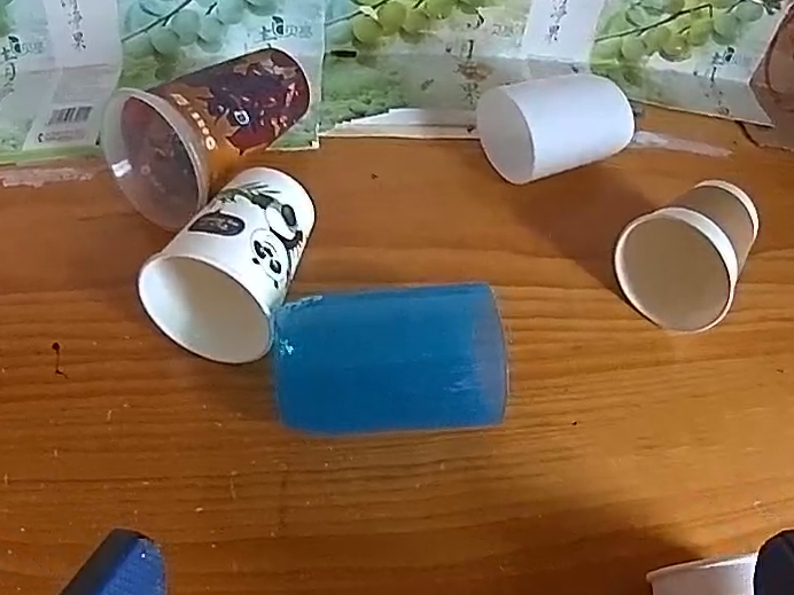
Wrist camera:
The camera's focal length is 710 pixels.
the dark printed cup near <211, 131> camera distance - 35 centimetres
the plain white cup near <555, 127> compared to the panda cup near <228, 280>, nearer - the panda cup
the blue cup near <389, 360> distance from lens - 30 centimetres
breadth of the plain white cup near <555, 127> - 6 centimetres
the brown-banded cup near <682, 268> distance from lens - 37 centimetres
